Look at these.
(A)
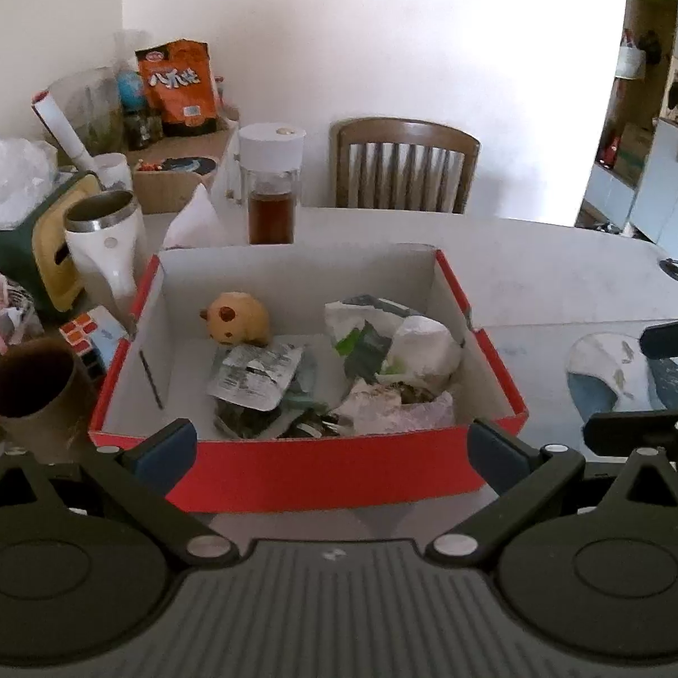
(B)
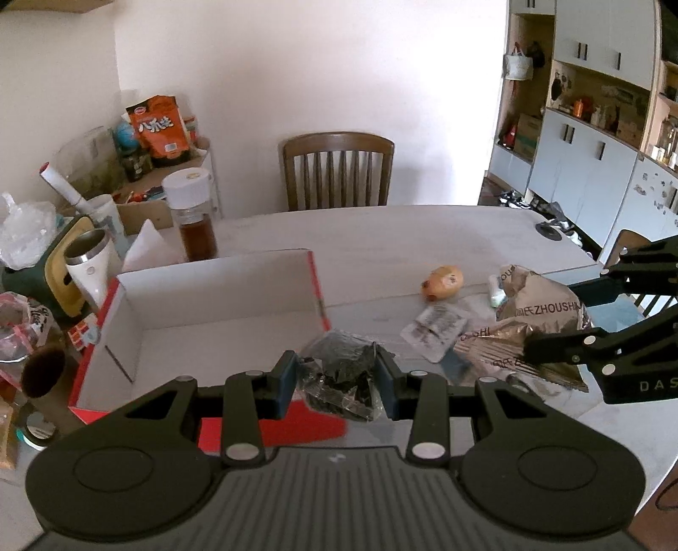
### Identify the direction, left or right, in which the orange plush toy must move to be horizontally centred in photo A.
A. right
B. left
A

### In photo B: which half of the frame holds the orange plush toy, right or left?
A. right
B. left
A

